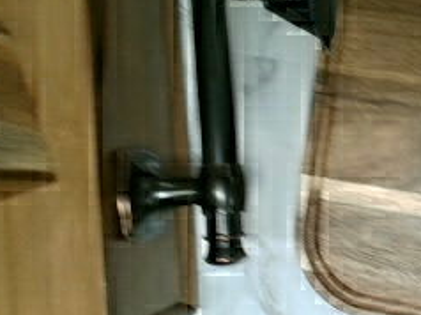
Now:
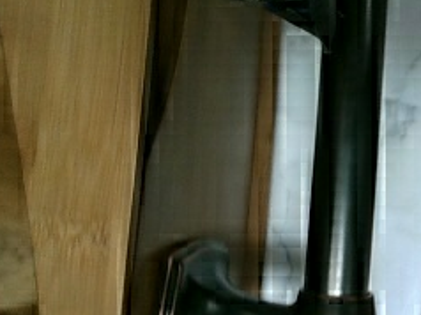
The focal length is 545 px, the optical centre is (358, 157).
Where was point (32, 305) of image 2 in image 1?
[52, 172]
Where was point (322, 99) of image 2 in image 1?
[197, 58]
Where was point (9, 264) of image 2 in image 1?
[38, 151]
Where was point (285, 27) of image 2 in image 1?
[182, 19]
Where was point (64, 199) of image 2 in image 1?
[59, 118]
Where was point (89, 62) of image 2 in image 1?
[61, 48]
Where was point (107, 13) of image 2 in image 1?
[67, 22]
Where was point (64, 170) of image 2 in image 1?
[57, 104]
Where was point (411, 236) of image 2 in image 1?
[281, 144]
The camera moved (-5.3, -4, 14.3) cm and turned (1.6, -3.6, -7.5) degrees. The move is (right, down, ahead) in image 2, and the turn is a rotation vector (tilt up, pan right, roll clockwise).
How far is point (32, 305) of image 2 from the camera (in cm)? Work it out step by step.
In image 1: (52, 172)
Lens distortion: small
Without the rotation = (52, 172) rotated by (-1.6, 3.6, 7.5) degrees = (95, 150)
Parallax in y = 150 - 305 = -155 px
Pixels from centre = 150 - 157 = -7 px
Depth = (focal length × move down - pixels from centre × move ahead) / parallax = (545 × (-4) - (-7) × 14.3) / (-155) = (-2180 - (-100.1)) / (-155) = -2079.9 / (-155) = 13.4 cm
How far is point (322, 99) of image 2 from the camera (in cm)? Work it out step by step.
In image 1: (197, 58)
Lens distortion: small
Without the rotation = (197, 58) rotated by (-1.6, 3.6, 7.5) degrees = (247, 58)
Parallax in x = 247 - 322 = -75 px
Pixels from centre = 247 - 358 = -111 px
Depth = (focal length × move right - pixels from centre × move ahead) / parallax = (545 × (-5.3) - (-111) × 14.3) / (-75) = (-2888.5 - (-1587.3)) / (-75) = -1301.2 / (-75) = 17.3 cm
